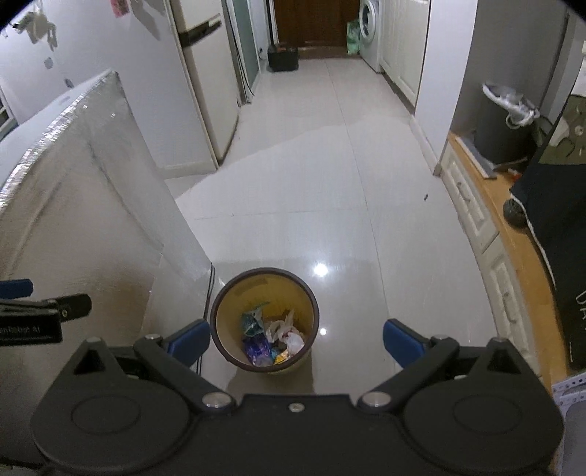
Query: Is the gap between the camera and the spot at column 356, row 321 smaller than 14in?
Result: Nope
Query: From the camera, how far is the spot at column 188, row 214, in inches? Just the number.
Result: 44.3
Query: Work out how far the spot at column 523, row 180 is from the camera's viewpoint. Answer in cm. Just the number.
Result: 63.2
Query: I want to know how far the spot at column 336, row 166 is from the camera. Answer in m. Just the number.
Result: 1.222
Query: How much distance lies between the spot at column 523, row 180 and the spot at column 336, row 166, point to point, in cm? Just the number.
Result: 82.4
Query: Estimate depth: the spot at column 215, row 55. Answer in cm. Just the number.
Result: 101.8
